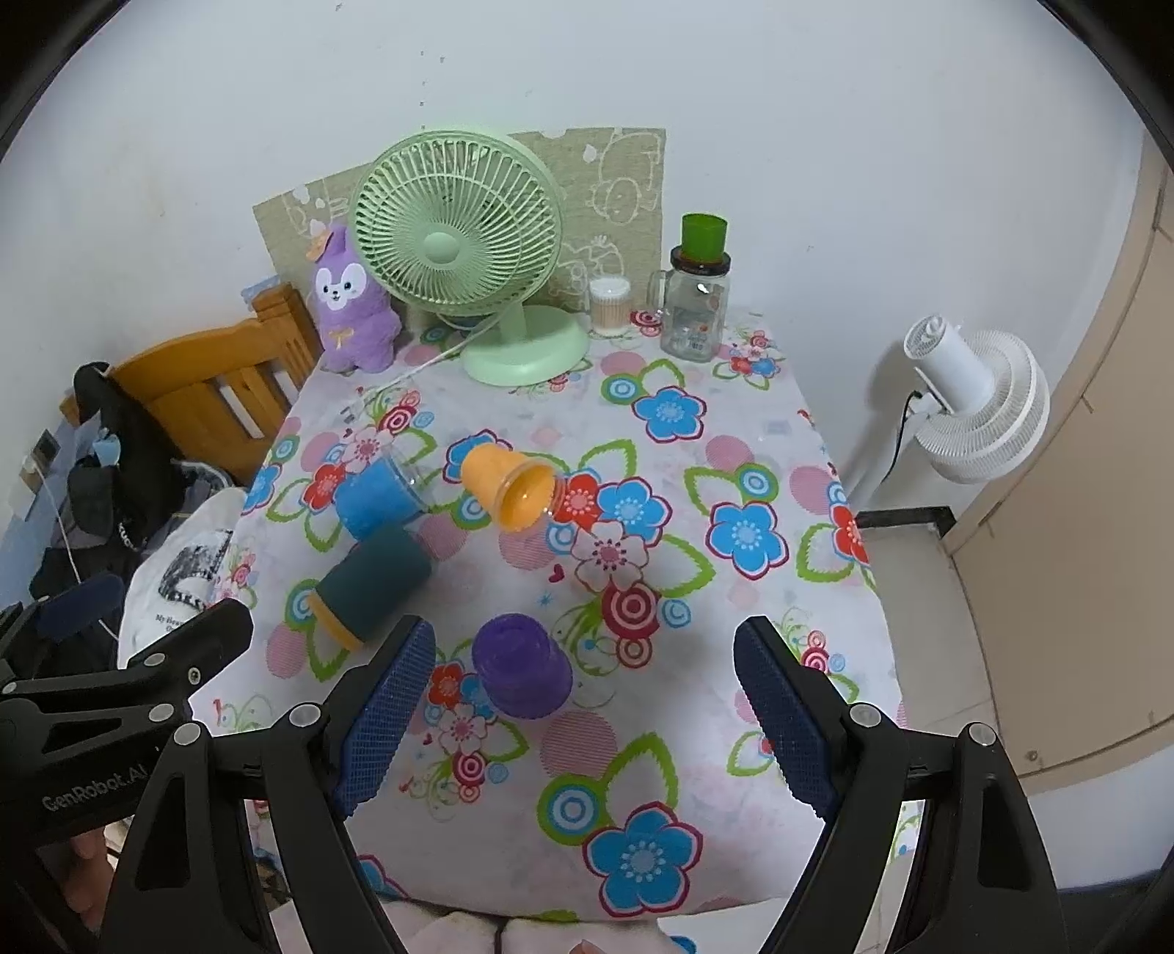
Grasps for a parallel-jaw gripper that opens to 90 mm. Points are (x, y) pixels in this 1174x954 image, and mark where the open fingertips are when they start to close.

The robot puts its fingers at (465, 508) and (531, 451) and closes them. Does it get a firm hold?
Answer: Yes

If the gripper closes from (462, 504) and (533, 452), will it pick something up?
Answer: Yes

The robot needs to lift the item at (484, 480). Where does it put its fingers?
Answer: [[460, 506], [539, 453]]

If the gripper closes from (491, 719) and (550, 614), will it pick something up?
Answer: Yes

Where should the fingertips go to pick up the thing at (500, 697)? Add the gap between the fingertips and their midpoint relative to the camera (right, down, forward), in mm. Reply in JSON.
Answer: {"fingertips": [[476, 701], [569, 638]], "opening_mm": 79, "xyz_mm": [-42, 117, 298]}

